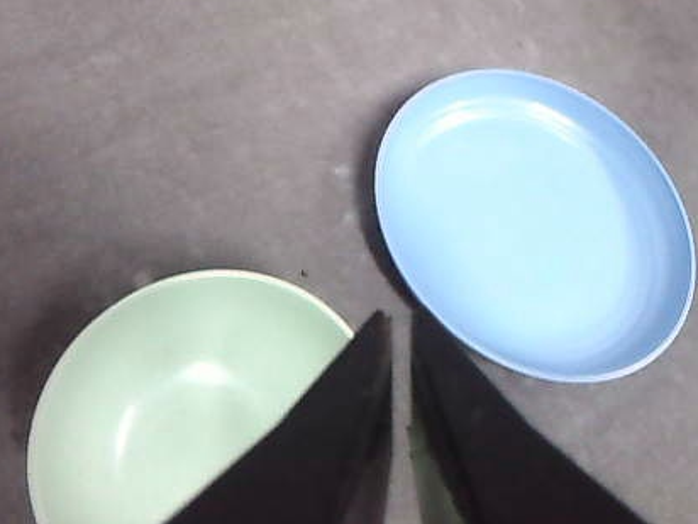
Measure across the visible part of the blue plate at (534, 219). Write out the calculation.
Real span ~ 19.9 cm
Opposite edges: (410, 99), (661, 351)
Apparent span = sqrt((661 - 410)**2 + (351 - 99)**2) = 356 px
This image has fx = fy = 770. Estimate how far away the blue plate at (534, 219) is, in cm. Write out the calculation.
Depth = focal length * real span / apparent span = 770 * 19.9 / 356 = 43.0 cm
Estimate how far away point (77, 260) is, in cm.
37.5
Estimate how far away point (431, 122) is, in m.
0.47
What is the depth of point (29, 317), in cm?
35.6
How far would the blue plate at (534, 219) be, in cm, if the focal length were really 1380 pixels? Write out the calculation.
Depth = focal length * real span / apparent span = 1380 * 19.9 / 356 = 77.1 cm
